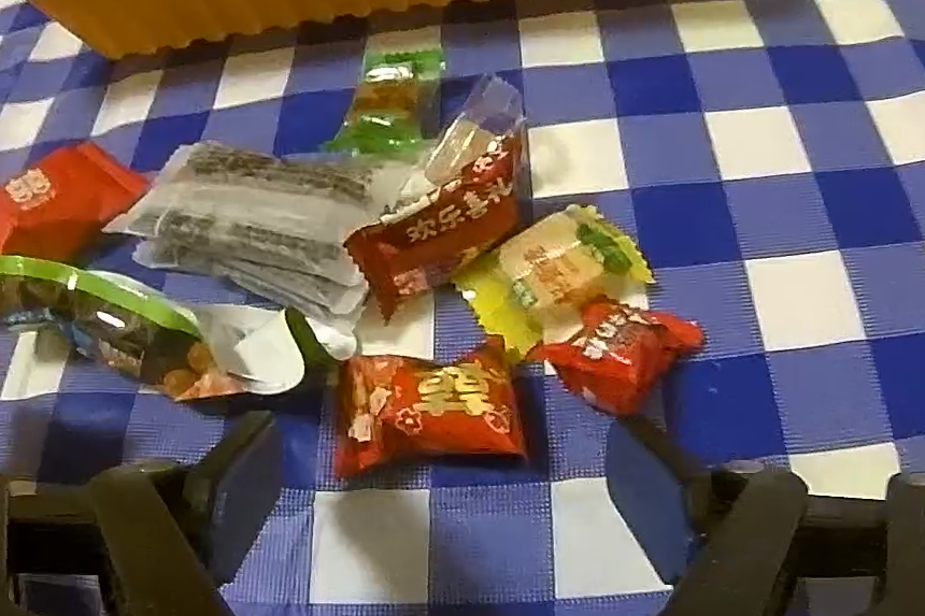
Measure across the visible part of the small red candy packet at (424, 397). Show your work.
True span ≈ 2.3 cm
Edges: (420, 359), (431, 459)
Span in the image = √((431 - 420)² + (459 - 359)²) = 101 px
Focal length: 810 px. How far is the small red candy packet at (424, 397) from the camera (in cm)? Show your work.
Distance from the camera = focal length × true span / span in the image = 810 × 2.3 / 101 = 18.4 cm
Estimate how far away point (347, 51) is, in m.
0.284
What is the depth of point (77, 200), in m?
0.235
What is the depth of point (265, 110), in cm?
27.1
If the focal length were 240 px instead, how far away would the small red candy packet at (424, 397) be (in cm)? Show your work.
Distance from the camera = focal length × true span / span in the image = 240 × 2.3 / 101 = 5.5 cm
